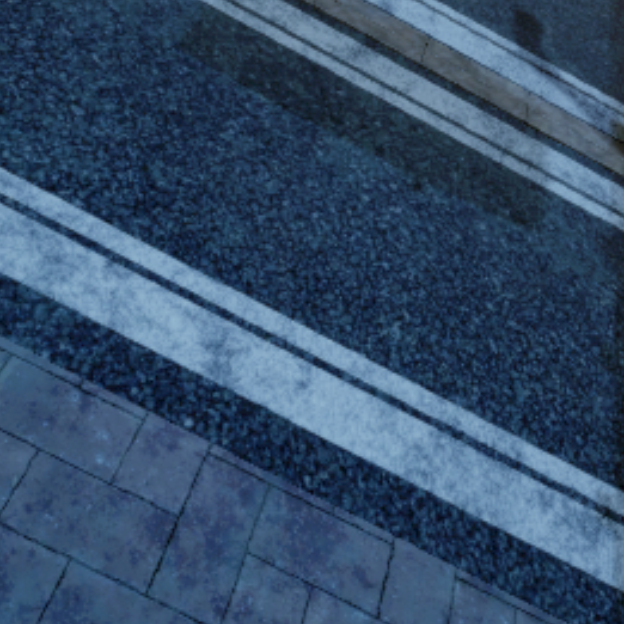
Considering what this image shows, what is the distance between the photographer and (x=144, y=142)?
222 inches

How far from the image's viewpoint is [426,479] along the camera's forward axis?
16.8ft

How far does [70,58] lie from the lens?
576cm

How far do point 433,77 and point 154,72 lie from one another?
3.04m

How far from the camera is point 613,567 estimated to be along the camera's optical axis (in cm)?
537

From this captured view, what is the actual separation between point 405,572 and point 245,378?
1.47 metres

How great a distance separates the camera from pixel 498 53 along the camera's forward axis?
8335 mm

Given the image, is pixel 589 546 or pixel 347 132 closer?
pixel 589 546

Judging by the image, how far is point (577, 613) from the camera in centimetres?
508

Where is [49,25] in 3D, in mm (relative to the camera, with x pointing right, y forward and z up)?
(-2125, 5852, 2331)

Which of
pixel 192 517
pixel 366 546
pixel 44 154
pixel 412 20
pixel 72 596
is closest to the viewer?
pixel 72 596

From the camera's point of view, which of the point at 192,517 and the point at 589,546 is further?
the point at 589,546

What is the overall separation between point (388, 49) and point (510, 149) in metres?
1.60

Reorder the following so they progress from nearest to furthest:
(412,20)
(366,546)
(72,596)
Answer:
1. (72,596)
2. (366,546)
3. (412,20)

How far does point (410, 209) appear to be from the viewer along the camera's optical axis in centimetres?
640

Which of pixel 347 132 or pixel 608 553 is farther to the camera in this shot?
pixel 347 132

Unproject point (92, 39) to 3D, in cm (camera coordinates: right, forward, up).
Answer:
(-180, 596, 225)

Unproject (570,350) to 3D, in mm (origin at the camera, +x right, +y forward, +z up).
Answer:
(2063, 6284, -257)

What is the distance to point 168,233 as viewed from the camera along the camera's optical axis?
5.30 m

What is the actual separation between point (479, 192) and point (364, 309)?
78.5 inches

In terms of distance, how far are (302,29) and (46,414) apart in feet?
14.9

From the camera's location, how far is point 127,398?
4586 millimetres

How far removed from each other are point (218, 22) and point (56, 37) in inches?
61.2
